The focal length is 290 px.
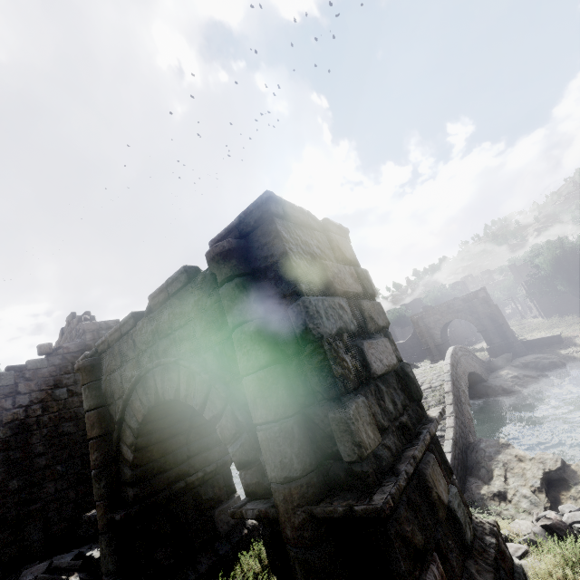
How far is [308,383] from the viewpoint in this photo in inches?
139

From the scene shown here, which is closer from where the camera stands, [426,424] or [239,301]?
[239,301]

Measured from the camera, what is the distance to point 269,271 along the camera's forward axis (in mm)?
3945

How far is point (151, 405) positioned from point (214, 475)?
322 centimetres

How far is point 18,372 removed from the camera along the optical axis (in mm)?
9922

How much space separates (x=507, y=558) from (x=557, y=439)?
13.5 m

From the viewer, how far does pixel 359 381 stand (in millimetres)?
3764

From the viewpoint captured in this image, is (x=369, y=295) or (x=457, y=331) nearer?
(x=369, y=295)

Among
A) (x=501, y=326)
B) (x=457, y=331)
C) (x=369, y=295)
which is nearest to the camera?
(x=369, y=295)

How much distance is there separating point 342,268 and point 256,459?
10.1ft

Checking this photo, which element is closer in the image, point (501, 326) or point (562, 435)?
point (562, 435)

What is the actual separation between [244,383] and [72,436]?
10215mm

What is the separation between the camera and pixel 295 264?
12.4ft

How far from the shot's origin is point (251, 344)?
3727 mm

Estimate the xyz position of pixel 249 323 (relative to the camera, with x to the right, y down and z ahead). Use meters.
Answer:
(-0.53, 0.44, 3.83)

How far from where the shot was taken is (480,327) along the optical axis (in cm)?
2814

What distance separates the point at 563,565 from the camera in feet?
15.3

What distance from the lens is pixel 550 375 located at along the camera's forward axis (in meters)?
20.7

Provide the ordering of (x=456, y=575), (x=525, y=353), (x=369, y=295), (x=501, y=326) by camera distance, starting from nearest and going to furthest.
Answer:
(x=456, y=575)
(x=369, y=295)
(x=525, y=353)
(x=501, y=326)

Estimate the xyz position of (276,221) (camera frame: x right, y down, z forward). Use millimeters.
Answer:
(-179, -934, 3957)

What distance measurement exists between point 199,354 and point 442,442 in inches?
465

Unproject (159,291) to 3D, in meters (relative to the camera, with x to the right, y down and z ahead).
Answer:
(-2.49, 0.03, 5.52)

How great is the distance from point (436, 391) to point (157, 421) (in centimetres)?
1365
